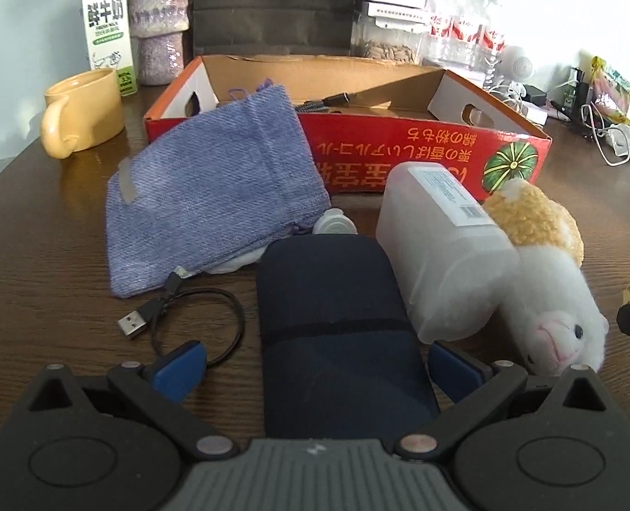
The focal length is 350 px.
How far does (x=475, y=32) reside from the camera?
51.2cm

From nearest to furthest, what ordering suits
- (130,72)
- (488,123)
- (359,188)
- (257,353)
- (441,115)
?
(257,353), (359,188), (488,123), (441,115), (130,72)

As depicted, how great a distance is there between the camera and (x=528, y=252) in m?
0.15

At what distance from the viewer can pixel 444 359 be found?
4.77 inches

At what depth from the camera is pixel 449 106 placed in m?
0.40

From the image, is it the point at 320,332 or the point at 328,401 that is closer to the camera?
the point at 328,401

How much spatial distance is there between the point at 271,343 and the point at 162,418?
3.09 inches

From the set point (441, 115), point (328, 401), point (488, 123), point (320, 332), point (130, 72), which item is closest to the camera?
point (328, 401)

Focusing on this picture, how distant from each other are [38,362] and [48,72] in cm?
74.7

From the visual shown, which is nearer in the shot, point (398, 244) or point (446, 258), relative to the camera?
point (446, 258)

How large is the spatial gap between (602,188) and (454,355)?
17.76 inches

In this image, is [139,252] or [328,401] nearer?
[328,401]

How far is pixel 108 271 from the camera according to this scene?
19.7 centimetres

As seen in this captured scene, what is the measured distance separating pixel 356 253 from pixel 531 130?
0.23m

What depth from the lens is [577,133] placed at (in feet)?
1.81

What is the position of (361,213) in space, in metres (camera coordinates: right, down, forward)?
(0.034, -0.031, 0.253)

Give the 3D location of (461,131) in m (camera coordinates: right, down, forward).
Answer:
(0.108, -0.092, 0.231)

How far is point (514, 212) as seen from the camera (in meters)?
0.16

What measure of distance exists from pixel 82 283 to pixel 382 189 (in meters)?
0.23

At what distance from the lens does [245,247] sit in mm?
199

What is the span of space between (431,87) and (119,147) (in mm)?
403

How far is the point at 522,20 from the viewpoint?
516mm

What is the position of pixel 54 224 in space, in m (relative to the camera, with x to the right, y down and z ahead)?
(-0.214, -0.026, 0.228)
